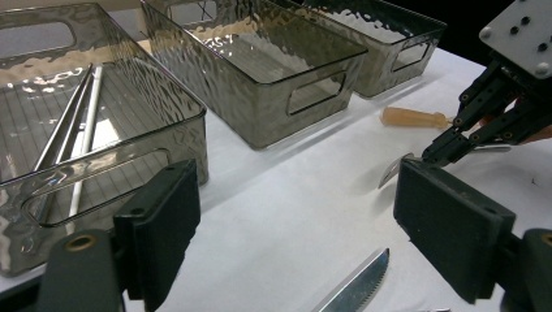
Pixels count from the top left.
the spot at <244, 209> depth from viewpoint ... 23.4 centimeters
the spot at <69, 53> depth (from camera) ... 34.4 centimeters
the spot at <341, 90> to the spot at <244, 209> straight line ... 17.8 centimeters
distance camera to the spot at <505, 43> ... 19.7 centimeters
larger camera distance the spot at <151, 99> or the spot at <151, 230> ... the spot at <151, 99>
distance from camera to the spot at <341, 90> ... 31.9 centimeters
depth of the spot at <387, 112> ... 33.9 centimeters
